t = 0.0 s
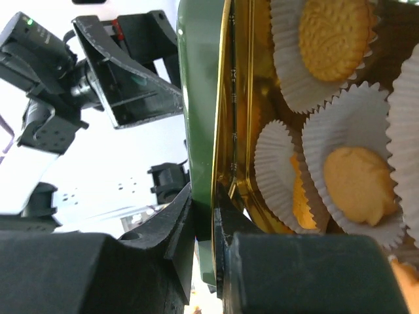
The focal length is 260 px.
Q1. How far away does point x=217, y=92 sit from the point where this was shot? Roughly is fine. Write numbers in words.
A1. nine centimetres

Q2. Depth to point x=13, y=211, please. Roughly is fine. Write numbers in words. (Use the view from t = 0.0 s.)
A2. forty-four centimetres

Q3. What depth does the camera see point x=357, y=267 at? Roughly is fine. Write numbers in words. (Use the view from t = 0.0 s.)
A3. three centimetres

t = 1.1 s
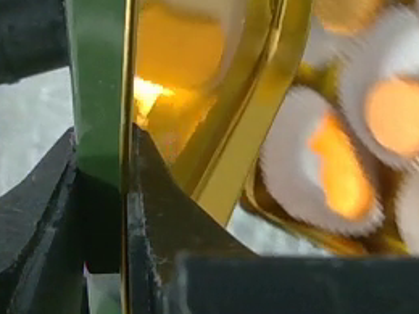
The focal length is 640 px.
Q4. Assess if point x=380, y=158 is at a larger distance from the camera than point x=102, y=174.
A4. yes

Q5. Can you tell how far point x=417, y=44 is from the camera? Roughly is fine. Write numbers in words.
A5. thirty-six centimetres

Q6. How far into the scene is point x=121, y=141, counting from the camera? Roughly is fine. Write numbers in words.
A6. eleven centimetres

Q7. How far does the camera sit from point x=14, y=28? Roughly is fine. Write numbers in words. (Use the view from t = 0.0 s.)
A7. twenty-four centimetres

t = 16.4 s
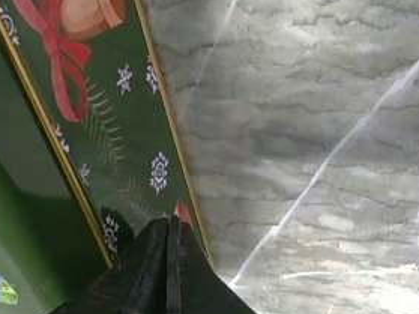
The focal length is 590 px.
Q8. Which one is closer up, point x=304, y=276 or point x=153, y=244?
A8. point x=153, y=244

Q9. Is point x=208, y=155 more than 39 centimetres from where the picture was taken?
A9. no

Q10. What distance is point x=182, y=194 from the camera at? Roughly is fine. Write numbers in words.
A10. seventeen centimetres

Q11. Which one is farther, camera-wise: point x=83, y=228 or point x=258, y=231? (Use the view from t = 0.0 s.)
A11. point x=83, y=228

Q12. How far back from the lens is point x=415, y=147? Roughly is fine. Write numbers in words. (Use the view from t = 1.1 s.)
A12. thirty-five centimetres

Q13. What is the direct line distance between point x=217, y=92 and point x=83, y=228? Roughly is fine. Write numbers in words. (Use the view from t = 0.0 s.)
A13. fifty-six centimetres

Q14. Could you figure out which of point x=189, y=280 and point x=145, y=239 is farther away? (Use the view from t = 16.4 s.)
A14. point x=145, y=239

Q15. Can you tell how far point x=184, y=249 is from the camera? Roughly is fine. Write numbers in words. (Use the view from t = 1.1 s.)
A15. eight centimetres

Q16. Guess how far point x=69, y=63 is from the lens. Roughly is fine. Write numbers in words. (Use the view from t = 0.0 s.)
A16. twenty-nine centimetres

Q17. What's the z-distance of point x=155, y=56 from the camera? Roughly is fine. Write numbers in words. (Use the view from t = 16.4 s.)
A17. fourteen centimetres

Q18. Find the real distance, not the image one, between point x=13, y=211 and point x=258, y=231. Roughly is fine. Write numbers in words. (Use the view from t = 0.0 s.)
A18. fifty-one centimetres

